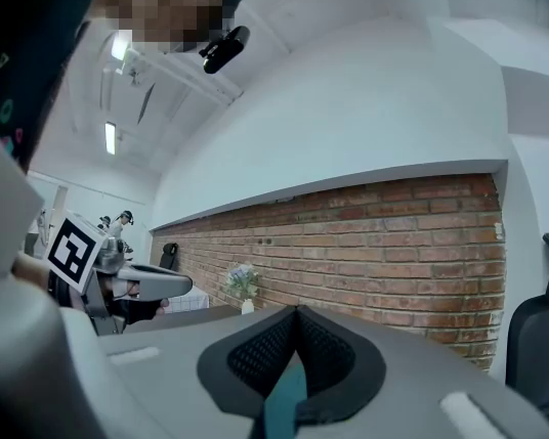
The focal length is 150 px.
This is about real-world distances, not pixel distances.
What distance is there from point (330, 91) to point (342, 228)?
69.3 cm

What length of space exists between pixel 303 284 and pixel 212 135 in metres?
1.700

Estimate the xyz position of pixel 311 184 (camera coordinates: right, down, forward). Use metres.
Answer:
(0.148, -0.141, 0.600)

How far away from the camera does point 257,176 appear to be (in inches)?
31.89

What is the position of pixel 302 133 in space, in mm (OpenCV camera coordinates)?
(123, -407, 671)

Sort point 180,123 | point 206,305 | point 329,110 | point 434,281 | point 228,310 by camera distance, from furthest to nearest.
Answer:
point 180,123 > point 206,305 > point 228,310 > point 329,110 > point 434,281

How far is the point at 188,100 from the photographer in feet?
6.019

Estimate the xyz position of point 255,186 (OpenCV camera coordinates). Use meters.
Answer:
(-0.100, -0.170, 0.801)

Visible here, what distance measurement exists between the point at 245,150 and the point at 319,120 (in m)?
0.514

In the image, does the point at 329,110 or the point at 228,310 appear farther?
the point at 228,310

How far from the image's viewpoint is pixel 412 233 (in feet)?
1.337

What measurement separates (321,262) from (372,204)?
319 millimetres

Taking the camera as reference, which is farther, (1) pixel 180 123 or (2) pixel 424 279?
(1) pixel 180 123

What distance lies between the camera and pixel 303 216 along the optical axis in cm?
72.4

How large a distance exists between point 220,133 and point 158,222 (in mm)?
2138

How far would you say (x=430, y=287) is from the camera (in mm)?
323

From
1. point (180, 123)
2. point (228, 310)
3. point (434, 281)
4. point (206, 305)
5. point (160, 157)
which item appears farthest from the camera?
point (160, 157)

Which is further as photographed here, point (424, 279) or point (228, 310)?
point (228, 310)

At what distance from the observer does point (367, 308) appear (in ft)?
1.458

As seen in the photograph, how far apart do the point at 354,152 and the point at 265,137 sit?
55.6cm

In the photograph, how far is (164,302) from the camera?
18.8 centimetres

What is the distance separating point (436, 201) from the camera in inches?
14.46

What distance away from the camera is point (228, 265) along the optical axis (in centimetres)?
102.2
